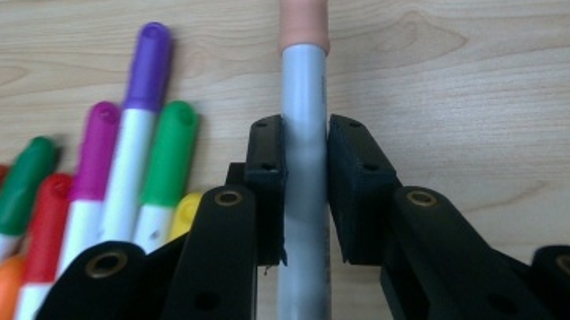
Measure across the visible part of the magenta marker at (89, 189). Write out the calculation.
Physical size ≈ 1.5 cm
Edge pixels: (72, 186), (105, 192)
Size in pixels = √((105 - 72)² + (192 - 186)²) = 34 px
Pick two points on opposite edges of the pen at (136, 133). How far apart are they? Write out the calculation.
Physical size ≈ 1.4 cm
Edge pixels: (120, 130), (151, 136)
Size in pixels = √((151 - 120)² + (136 - 130)²) = 32 px
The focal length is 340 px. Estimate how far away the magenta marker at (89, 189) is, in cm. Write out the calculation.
Depth = focal length × physical size / size in pixels = 340 × 1.5 / 34 = 15.0 cm
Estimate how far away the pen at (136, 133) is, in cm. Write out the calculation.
Depth = focal length × physical size / size in pixels = 340 × 1.4 / 32 = 14.9 cm
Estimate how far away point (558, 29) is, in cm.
13.8
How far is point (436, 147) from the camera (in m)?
0.14
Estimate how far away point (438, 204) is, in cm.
7.0
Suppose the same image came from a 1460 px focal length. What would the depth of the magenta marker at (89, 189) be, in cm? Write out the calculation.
Depth = focal length × physical size / size in pixels = 1460 × 1.5 / 34 = 64.4 cm
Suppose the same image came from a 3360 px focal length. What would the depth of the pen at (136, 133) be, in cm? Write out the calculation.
Depth = focal length × physical size / size in pixels = 3360 × 1.4 / 32 = 147.0 cm
